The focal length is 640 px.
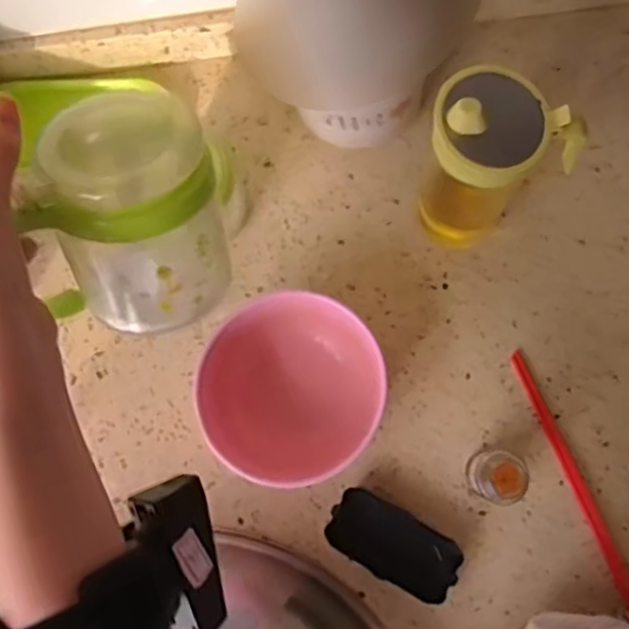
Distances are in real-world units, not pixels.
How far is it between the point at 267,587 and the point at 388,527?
0.352 ft

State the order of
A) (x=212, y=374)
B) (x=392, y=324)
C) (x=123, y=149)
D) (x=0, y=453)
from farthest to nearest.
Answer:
1. (x=392, y=324)
2. (x=212, y=374)
3. (x=123, y=149)
4. (x=0, y=453)

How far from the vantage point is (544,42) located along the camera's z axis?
63.5 centimetres

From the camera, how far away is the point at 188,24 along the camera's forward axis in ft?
2.008

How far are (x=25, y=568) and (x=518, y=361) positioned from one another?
439 mm

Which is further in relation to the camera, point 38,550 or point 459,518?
point 459,518

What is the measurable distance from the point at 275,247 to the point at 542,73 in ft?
1.085

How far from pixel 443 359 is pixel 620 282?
187 mm

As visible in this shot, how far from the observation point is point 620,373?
575 millimetres

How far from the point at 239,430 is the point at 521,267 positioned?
301 millimetres

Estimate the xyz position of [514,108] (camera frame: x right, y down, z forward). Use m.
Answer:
(0.139, -0.144, 0.424)

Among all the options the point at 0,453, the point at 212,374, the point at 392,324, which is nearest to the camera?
the point at 0,453

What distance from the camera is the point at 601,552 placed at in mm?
547

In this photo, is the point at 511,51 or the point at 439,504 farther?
the point at 511,51

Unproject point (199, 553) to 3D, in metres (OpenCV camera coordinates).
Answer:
(-0.053, 0.112, 0.318)

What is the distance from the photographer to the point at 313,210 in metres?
0.621

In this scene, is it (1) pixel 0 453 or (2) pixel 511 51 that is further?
(2) pixel 511 51

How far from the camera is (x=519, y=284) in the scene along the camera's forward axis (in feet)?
1.957

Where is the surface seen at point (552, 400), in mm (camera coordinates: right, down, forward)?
(218, 79, 574)

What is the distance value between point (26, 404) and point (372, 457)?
0.363 m

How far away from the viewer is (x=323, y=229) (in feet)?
2.025

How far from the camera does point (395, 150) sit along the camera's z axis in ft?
2.064

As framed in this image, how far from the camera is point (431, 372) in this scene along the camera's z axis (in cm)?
58.6
